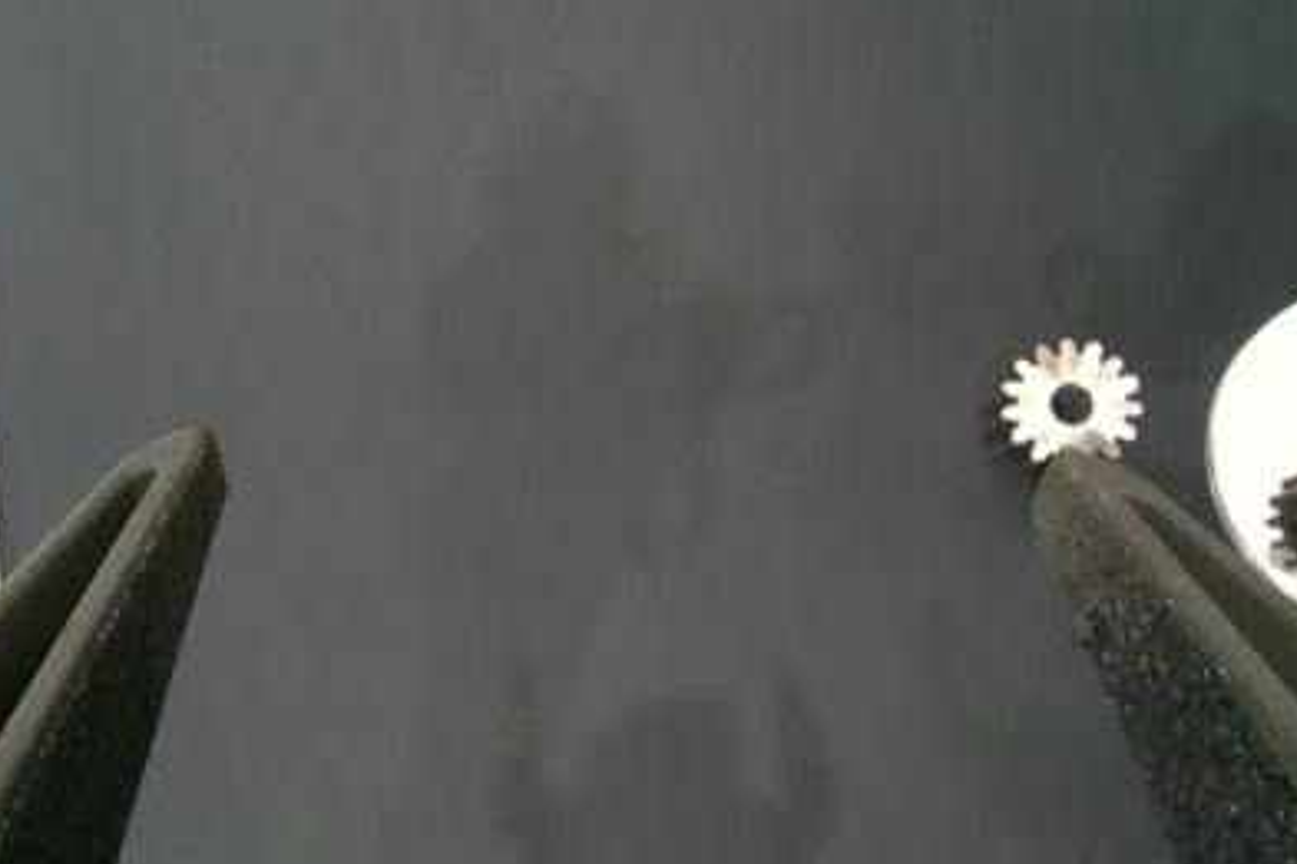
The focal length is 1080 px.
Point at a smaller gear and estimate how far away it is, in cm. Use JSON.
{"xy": [1076, 408], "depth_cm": 41.0}
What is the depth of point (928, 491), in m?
0.434
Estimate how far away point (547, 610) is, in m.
0.446
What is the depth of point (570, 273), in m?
0.463
